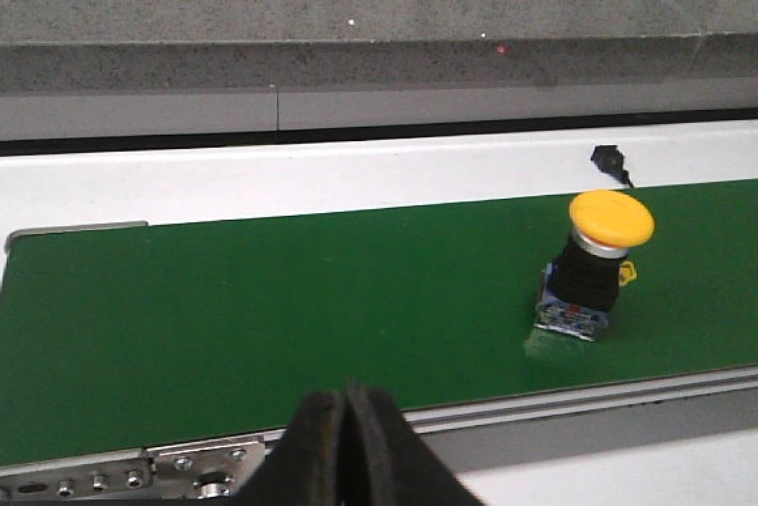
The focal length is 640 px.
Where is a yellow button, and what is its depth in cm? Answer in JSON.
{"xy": [608, 216], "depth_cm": 31.0}
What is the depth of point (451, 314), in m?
0.354
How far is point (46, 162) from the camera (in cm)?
53.3
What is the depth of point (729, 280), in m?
0.385
